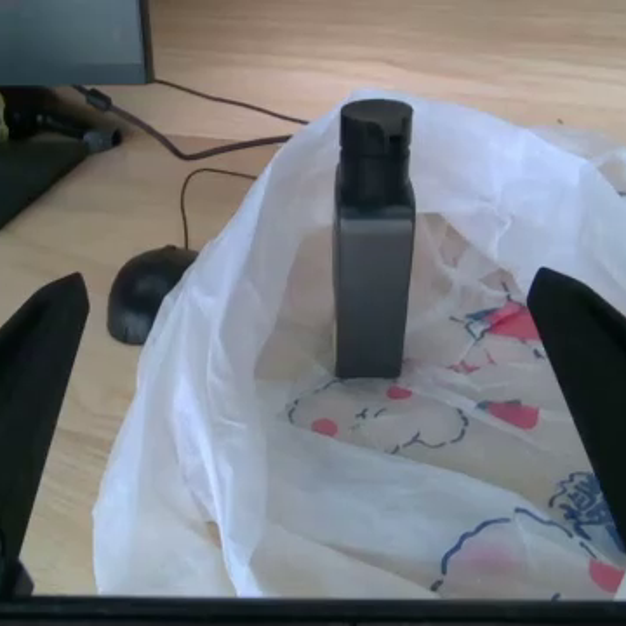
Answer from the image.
breadth of the bottle at (374, 200):
3 cm
the bottle at (374, 200)–the bag at (301, 484) distance:
13 cm
depth of the bag at (301, 484):
25 cm
distance from camera to the bottle at (374, 200):
26 cm
the bottle at (374, 200) end-to-end length:
14 cm
